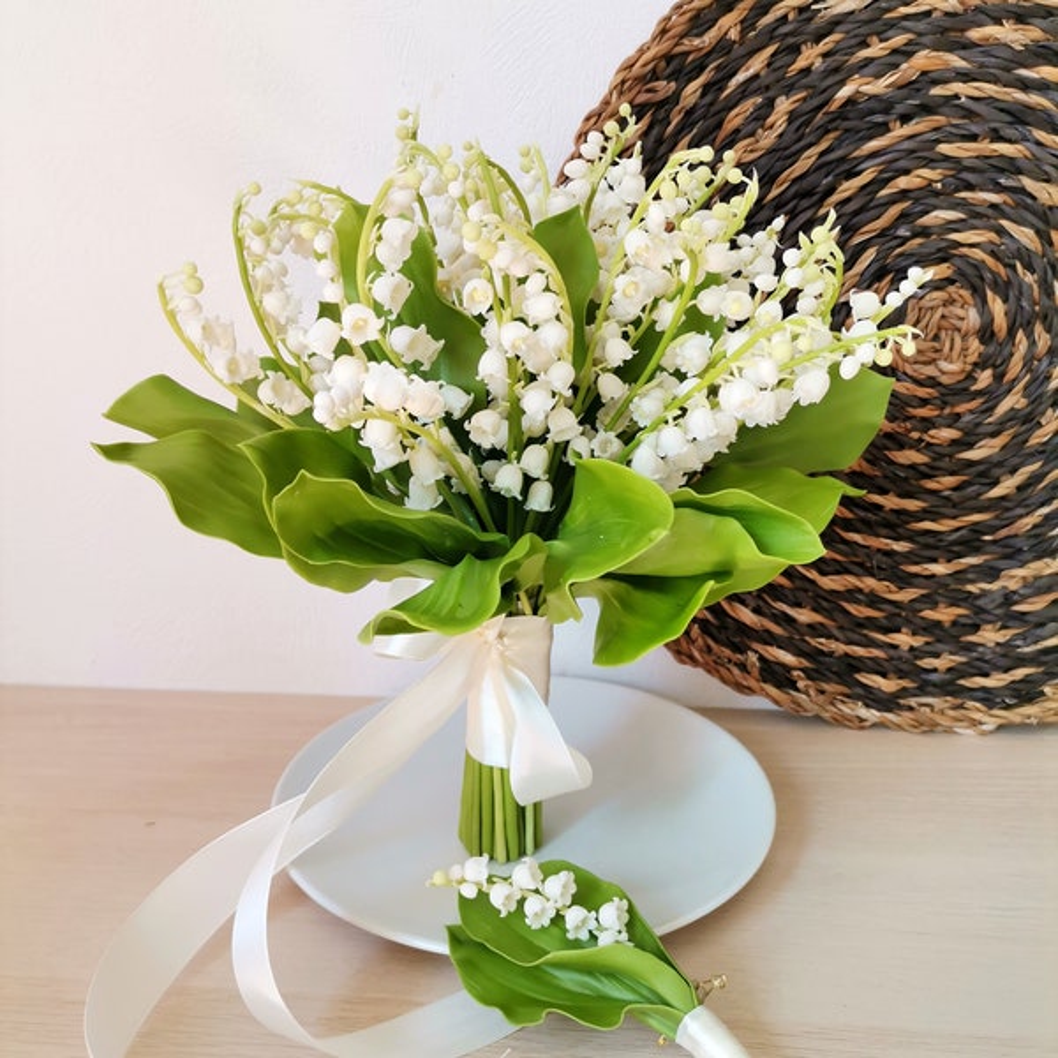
Do you know how wide the white ribbon wrap near (707, 1035) is?
Answer: 0.5 inches.
With the gripper opened to 17 inches, will the bouquet fit between the fingers?
A. No
B. Yes
Answer: B
Depth to the white ceramic plate, please.
A. 83.5 inches
B. 44.9 inches
C. 13.0 inches
D. 24.1 inches
Answer: D
Let me know the length of the white ceramic plate.
A. 6.3 inches
B. 19.6 inches
C. 11.1 inches
Answer: A
